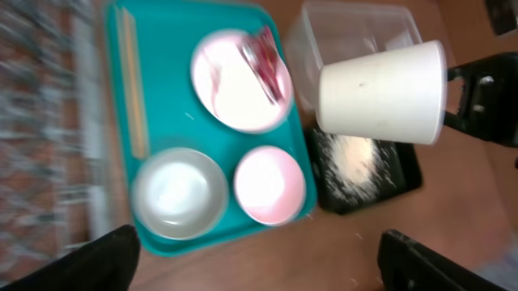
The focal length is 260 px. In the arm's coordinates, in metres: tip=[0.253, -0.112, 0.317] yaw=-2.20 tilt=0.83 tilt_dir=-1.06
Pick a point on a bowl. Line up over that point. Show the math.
Bowl: at (180, 186)
Where the gripper would land: (165, 225)
Error right in the image ≈ 0.017 m
Error up in the image ≈ 0.055 m
Image right, in the arm's axes = (cos(yaw), sin(yaw)) = (cos(-2.20), sin(-2.20)) = (-0.589, -0.808)
Image up, in the arm's axes = (-sin(yaw), cos(yaw)) = (0.808, -0.589)
Move = error right × image right + error up × image up = 0.017 × (-0.589, -0.808) + 0.055 × (0.808, -0.589) = (0.034, -0.046) m
Target = tip + move = (0.253, -0.112) + (0.034, -0.046) = (0.287, -0.158) m
Distance to move = √(0.034² + (-0.046)²) = 0.057 m
Lined up to begin with (within 0.02 m)? 0.057 ≥ 0.02, so no
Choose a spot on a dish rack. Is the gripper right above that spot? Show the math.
Dish rack: at (54, 213)
Where the gripper would land: (165, 225)
Error right in the image ≈ -0.128 m
Error up in the image ≈ 0.012 m
Image right, in the arm's axes = (cos(yaw), sin(yaw)) = (cos(-2.20), sin(-2.20)) = (-0.589, -0.808)
Image up, in the arm's axes = (-sin(yaw), cos(yaw)) = (0.808, -0.589)
Move = error right × image right + error up × image up = -0.128 × (-0.589, -0.808) + 0.012 × (0.808, -0.589) = (0.085, 0.096) m
Target = tip + move = (0.253, -0.112) + (0.085, 0.096) = (0.338, -0.016) m
Distance to move = √(0.085² + 0.096²) = 0.128 m
Lined up (within 0.02 m)? 0.128 ≥ 0.02, so no
